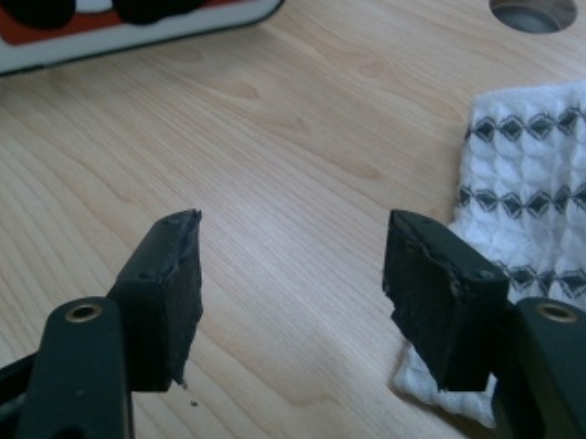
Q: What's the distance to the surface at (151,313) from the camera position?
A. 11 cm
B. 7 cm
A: B. 7 cm
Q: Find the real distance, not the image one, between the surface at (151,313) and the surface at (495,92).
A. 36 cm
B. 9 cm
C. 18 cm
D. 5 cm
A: C. 18 cm
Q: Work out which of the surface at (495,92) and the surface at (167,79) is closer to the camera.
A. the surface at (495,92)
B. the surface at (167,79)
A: A. the surface at (495,92)
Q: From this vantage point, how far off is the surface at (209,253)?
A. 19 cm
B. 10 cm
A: A. 19 cm
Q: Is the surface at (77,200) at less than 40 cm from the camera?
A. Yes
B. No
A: A. Yes
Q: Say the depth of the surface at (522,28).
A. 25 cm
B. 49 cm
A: A. 25 cm
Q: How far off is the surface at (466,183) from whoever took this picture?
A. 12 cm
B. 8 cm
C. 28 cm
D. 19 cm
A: D. 19 cm
